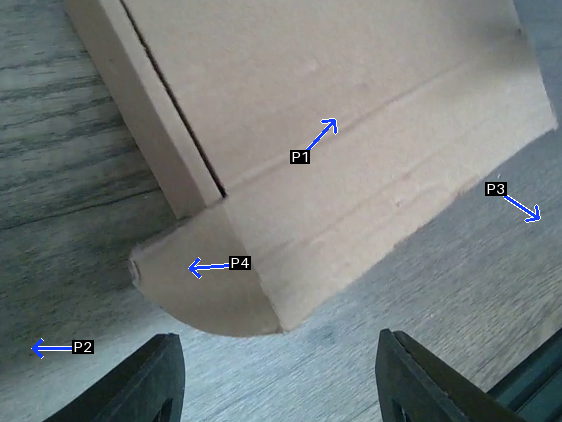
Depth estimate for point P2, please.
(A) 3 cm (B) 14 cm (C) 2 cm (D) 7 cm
B
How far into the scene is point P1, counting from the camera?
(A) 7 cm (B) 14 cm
B
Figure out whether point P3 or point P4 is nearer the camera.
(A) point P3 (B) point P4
B
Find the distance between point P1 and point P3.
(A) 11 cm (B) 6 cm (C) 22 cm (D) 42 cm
C
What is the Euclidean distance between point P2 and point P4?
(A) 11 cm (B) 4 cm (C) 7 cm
C
